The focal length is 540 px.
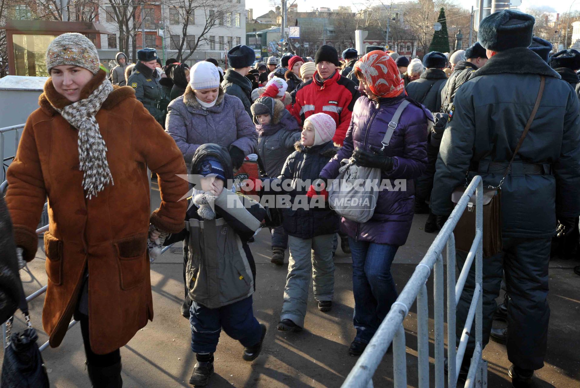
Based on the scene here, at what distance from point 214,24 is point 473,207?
41.9 m

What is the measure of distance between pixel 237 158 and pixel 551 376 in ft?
8.32

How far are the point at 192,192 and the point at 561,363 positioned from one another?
255cm

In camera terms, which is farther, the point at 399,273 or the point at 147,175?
the point at 399,273

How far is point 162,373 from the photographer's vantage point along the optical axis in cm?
337

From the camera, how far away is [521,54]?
9.67 feet

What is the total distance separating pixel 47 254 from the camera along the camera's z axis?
2535 mm

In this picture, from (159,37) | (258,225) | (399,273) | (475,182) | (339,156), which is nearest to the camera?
(475,182)

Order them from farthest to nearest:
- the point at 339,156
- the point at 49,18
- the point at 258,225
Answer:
the point at 49,18
the point at 339,156
the point at 258,225

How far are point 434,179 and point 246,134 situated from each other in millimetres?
1659

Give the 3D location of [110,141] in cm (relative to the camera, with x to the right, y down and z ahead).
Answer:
(-82, -24, 248)

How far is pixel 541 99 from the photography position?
291 cm

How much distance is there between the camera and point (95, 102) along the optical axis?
243 centimetres

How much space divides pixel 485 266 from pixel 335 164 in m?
1.22

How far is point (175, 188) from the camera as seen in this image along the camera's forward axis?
2.68 m

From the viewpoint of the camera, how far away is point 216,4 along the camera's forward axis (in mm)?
48469

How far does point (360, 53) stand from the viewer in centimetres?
1563

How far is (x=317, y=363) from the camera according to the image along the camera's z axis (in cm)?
349

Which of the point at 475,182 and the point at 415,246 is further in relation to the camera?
the point at 415,246

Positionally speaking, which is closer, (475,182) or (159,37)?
(475,182)

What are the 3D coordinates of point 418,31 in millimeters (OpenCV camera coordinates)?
(18133, -22933, 76688)

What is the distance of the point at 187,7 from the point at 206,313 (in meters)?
41.0

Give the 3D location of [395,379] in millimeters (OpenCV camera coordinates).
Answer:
(263, 464, 1363)
